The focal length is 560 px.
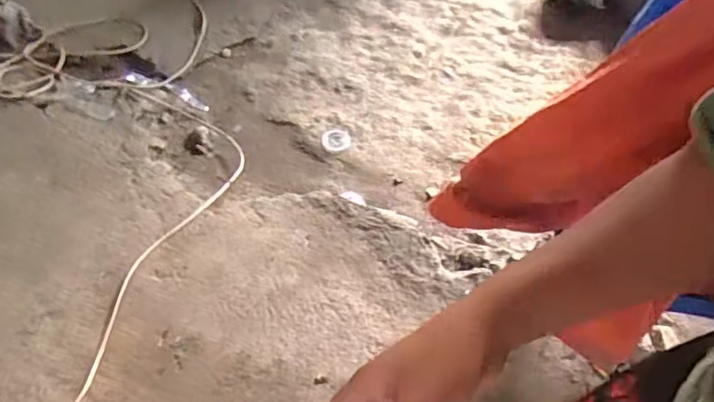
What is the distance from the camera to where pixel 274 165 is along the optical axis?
1582 millimetres

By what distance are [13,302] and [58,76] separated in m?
0.73

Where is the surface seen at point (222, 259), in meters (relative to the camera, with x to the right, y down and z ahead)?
(-0.318, 0.139, 1.317)

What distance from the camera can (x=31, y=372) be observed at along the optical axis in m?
1.15

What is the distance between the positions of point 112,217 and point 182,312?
31.4cm

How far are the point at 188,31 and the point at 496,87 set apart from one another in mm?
1015

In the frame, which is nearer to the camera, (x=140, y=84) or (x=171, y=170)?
(x=171, y=170)

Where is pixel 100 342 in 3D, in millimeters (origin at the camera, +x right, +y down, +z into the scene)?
(-549, 303, 1191)

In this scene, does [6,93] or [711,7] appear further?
[6,93]

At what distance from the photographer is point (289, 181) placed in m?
1.56

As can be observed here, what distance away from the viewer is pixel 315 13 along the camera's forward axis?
1889mm

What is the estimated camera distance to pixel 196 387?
3.835ft

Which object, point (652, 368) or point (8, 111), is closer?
point (652, 368)

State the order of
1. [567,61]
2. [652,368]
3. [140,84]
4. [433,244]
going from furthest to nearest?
[567,61] > [140,84] > [433,244] > [652,368]

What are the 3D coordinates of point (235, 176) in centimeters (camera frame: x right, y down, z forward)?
(-33.9, -6.9, 154.8)

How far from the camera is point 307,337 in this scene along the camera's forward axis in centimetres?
125.1

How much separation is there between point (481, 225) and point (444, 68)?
0.80 metres

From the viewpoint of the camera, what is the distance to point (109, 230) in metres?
1.34

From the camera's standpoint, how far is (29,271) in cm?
126.0

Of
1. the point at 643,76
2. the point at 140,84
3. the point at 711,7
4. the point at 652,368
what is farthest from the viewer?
the point at 140,84

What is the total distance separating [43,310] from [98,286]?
118 millimetres

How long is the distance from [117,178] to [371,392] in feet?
4.06

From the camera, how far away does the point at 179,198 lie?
54.72 inches
